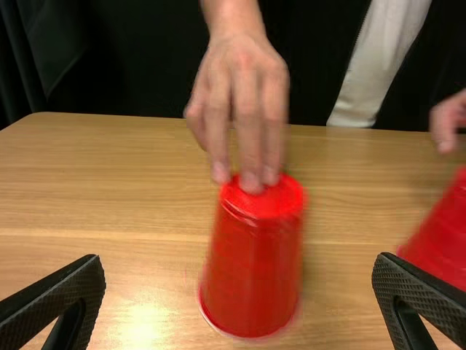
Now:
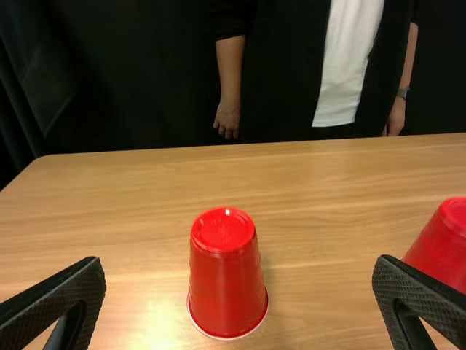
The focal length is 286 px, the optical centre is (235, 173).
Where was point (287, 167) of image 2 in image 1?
[302, 147]
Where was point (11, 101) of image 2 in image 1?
[12, 52]
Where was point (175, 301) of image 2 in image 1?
[164, 265]
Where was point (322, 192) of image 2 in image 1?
[339, 174]
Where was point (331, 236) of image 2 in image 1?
[350, 217]
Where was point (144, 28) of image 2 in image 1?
out of view
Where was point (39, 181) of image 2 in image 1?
[30, 133]
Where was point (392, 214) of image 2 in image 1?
[418, 202]
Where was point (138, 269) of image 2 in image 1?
[125, 227]
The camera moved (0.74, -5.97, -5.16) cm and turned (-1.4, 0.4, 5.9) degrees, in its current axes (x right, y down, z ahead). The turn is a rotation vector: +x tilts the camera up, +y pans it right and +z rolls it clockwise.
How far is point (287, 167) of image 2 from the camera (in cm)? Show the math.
Same point in image 1: (302, 147)
Lens distortion: small
With the camera's turn undone = (302, 147) rotated by (1.4, -0.4, -5.9) degrees = (297, 133)
Disparity in y = 133 - 167 = -34 px
Pixels from centre = 133 - 173 = -40 px
Depth = (focal length * move down - pixels from centre * move ahead) / disparity = (286 * (-5.97) - (-40) * (-5.16)) / (-34) = (-1707.42 - 206.4) / (-34) = -1913.82 / (-34) = 56.3 cm
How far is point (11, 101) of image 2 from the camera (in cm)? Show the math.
Same point in image 1: (12, 52)
Lens distortion: small
With the camera's turn undone = (12, 52) rotated by (1.4, -0.4, -5.9) degrees = (-5, 67)
Disparity in y = 67 - 101 = -34 px
Pixels from centre = 67 - 173 = -106 px
Depth = (focal length * move down - pixels from centre * move ahead) / disparity = (286 * (-5.97) - (-106) * (-5.16)) / (-34) = (-1707.42 - 546.96) / (-34) = -2254.38 / (-34) = 66.3 cm
